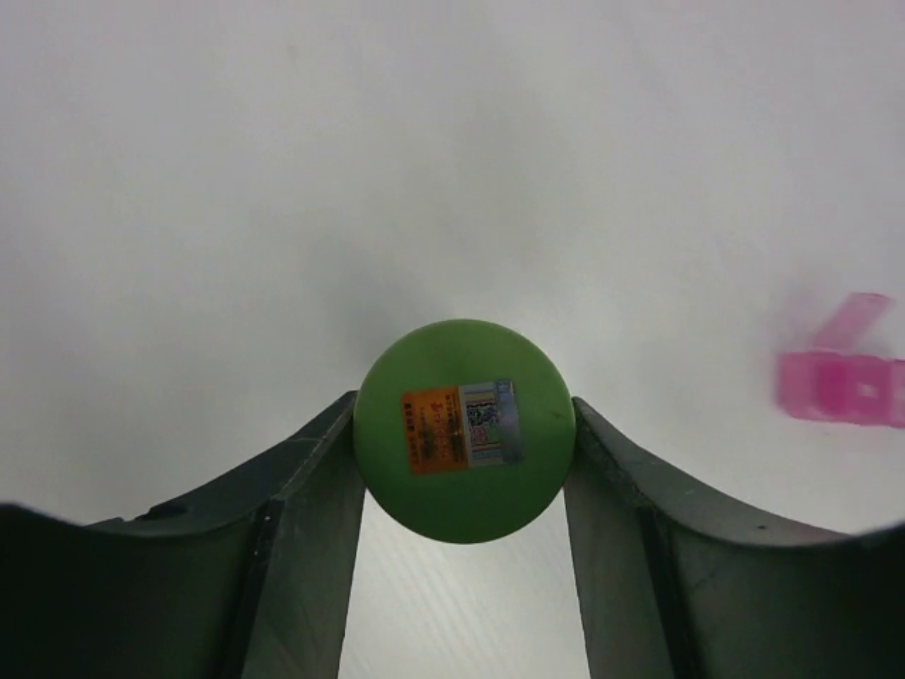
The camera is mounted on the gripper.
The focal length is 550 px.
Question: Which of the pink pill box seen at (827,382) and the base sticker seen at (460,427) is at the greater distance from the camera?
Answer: The farther one is the pink pill box.

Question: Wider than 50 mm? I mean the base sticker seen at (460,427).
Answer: No

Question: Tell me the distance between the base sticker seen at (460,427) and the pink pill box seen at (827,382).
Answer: 28.1 cm or so.

